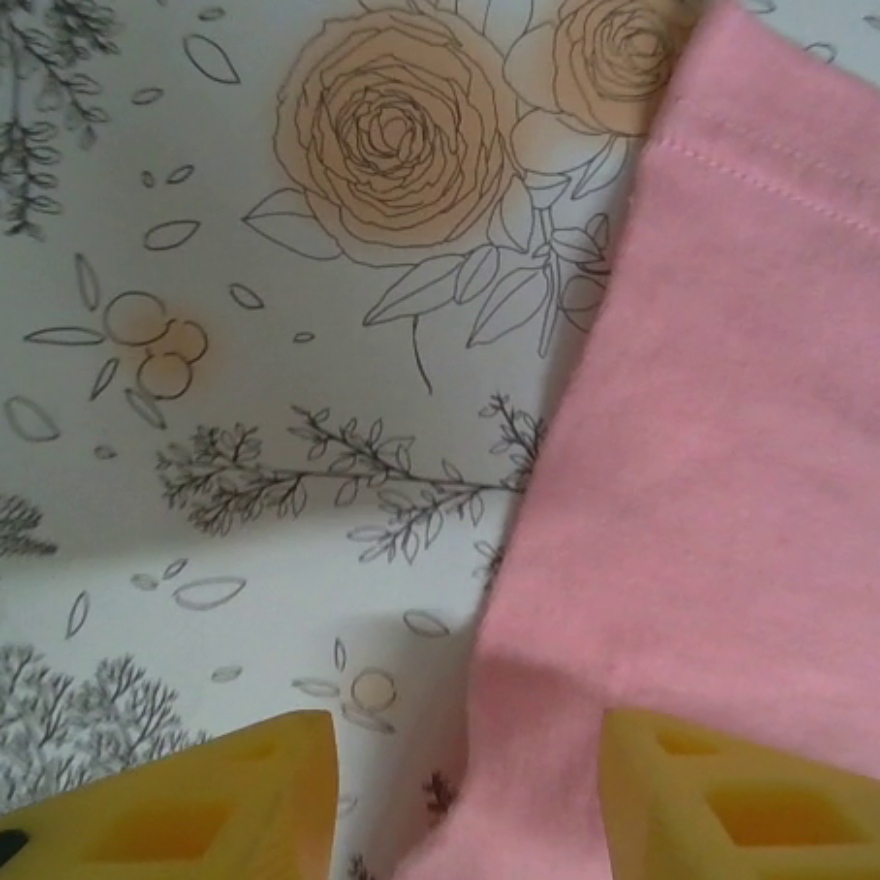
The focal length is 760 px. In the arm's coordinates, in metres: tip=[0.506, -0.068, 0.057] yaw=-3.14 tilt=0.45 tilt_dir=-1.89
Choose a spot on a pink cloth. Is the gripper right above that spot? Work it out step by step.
Pink cloth: at (789, 537)
Where the gripper would land: (435, 661)
Offset right in the picture ≈ 0.065 m
Offset up in the picture ≈ 0.019 m
Picture right, in the arm's axes = (cos(yaw), sin(yaw)) = (cos(-3.14), sin(-3.14)) = (-1.000, -0.002)
Picture up, in the arm's axes = (-sin(yaw), cos(yaw)) = (0.002, -1.000)
Move = offset right × picture right + offset up × picture up = 0.065 × (-1.000, -0.002) + 0.019 × (0.002, -1.000) = (-0.065, -0.019) m
Goal = tip + move = (0.506, -0.068) + (-0.065, -0.019) = (0.441, -0.087) m
Distance to move = √((-0.065)² + (-0.019)²) = 0.068 m
Lined up (within 0.02 m)? 0.068 ≥ 0.02, so no
